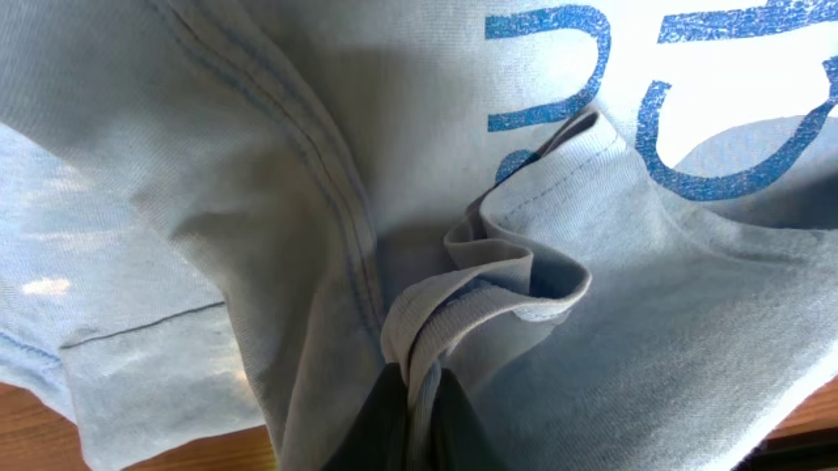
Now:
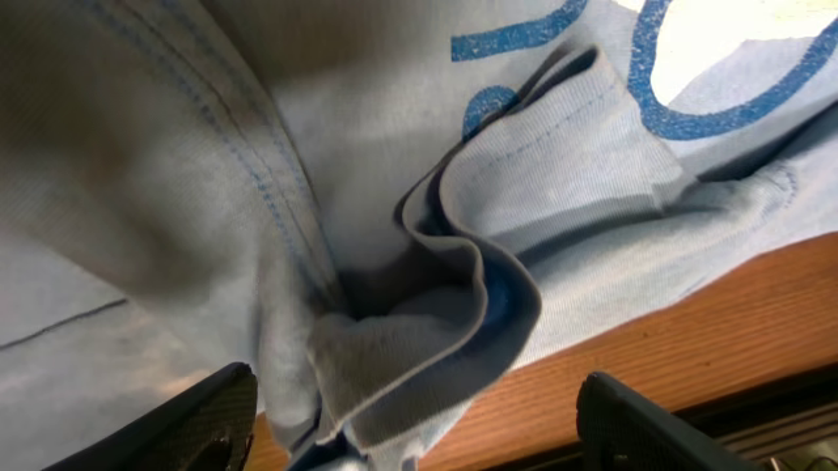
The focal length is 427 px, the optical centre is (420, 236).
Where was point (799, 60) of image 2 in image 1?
[792, 134]
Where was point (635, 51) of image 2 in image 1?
[640, 126]
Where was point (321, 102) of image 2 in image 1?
[386, 159]
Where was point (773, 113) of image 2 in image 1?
[778, 181]
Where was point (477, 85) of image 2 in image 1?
[508, 149]
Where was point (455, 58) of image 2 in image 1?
[490, 129]
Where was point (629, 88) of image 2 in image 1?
[637, 153]
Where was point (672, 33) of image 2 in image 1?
[673, 112]
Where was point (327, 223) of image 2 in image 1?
[383, 250]
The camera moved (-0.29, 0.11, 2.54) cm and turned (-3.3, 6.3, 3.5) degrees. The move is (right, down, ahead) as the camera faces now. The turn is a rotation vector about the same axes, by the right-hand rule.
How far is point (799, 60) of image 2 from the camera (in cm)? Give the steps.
Same point in image 1: (792, 134)
Lens distortion: small
Corrected for the turn = (792, 134) rotated by (3.3, -6.3, -3.5) degrees = (714, 97)
Parallax in x = 714 - 799 = -85 px
Pixels from centre = 714 - 420 = 294 px
Depth = (focal length · move right - pixels from centre · move ahead) / parallax = (427 · (-0.29) - 294 · 2.54) / (-85) = (-123.83 - 746.76) / (-85) = -870.59 / (-85) = 10.2 cm
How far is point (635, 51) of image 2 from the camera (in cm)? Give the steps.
Same point in image 1: (640, 126)
Lens distortion: small
Corrected for the turn = (640, 126) rotated by (3.3, -6.3, -3.5) degrees = (579, 94)
Parallax in x = 579 - 635 = -56 px
Pixels from centre = 579 - 420 = 159 px
Depth = (focal length · move right - pixels from centre · move ahead) / parallax = (427 · (-0.29) - 159 · 2.54) / (-56) = (-123.83 - 403.86) / (-56) = -527.69 / (-56) = 9.4 cm
